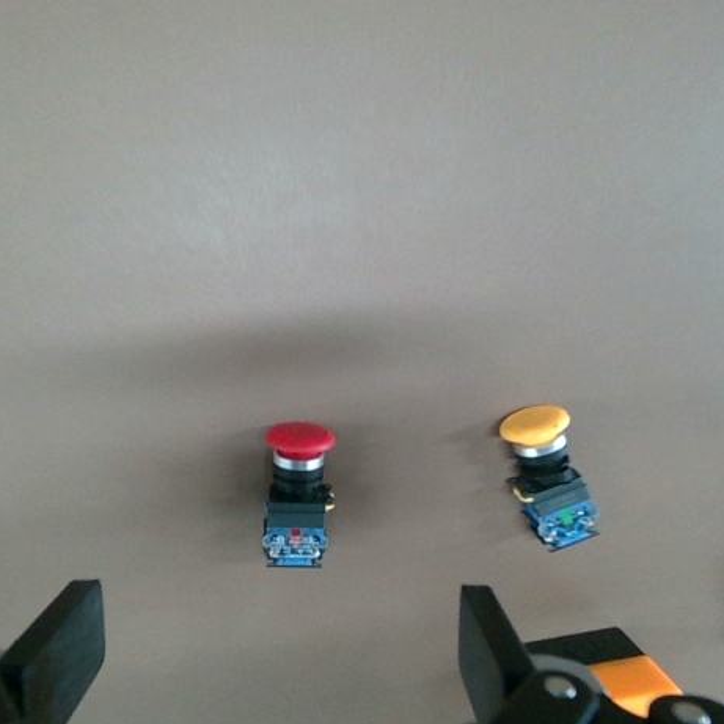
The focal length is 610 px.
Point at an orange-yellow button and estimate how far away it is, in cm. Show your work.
Pixel: (537, 424)
Edge pixels: (501, 426), (567, 426)
Span in the image = 567 − 501 = 66 px
Physical span ≈ 3.7 cm
Depth = focal length × physical span ÷ span in the image = 610 × 3.7 ÷ 66 = 34.2 cm
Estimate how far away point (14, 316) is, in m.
0.34
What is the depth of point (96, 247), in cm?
33.4
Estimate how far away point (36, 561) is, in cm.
36.3
